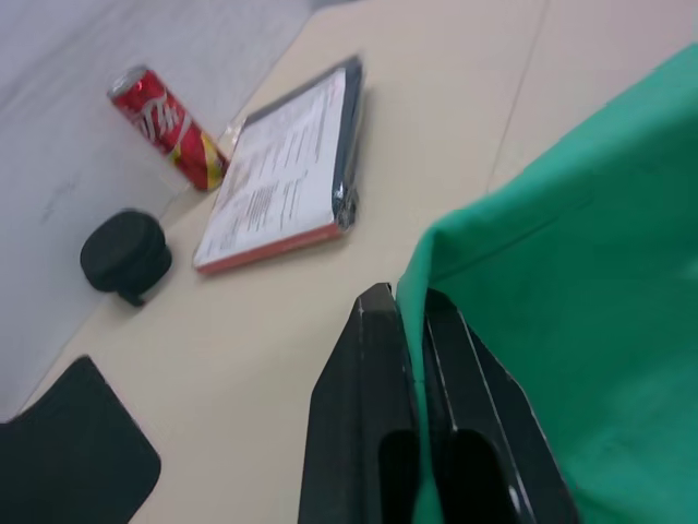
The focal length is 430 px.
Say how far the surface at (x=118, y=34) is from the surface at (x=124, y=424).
440mm
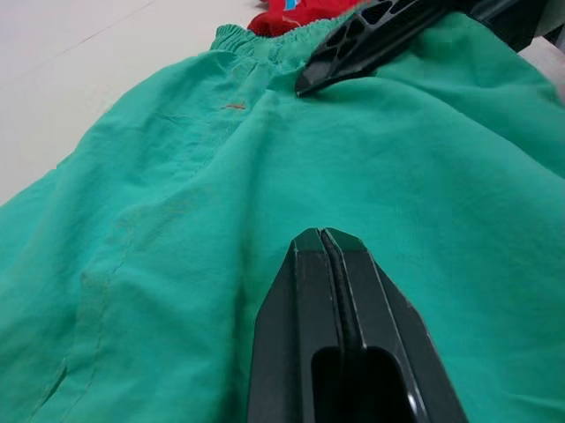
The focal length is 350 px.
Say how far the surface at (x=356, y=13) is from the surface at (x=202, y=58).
73mm
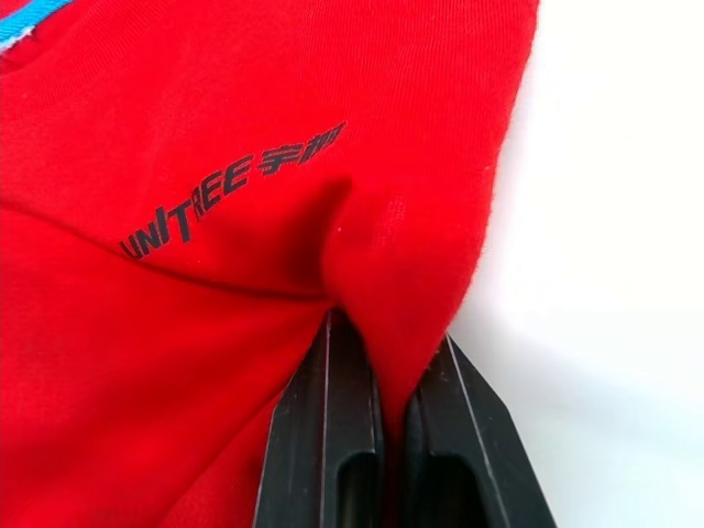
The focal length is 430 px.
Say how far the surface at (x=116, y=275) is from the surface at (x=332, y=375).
71mm
